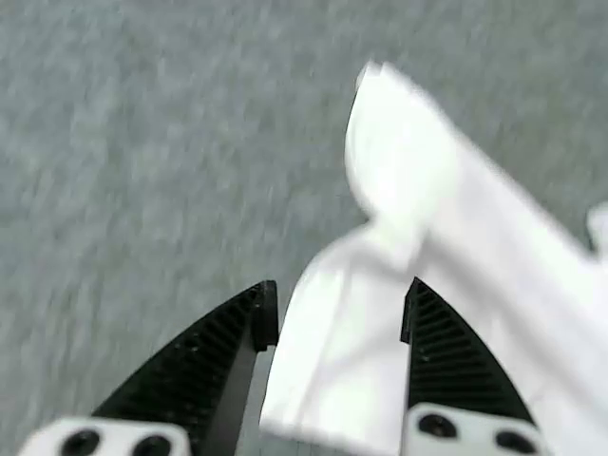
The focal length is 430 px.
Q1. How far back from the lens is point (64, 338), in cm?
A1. 22.8

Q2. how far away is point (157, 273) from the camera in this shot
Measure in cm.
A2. 24.0

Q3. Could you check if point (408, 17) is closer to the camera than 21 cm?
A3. Nope

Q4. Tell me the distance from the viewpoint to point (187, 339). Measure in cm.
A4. 10.4

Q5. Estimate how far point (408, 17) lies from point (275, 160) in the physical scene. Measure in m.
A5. 0.143

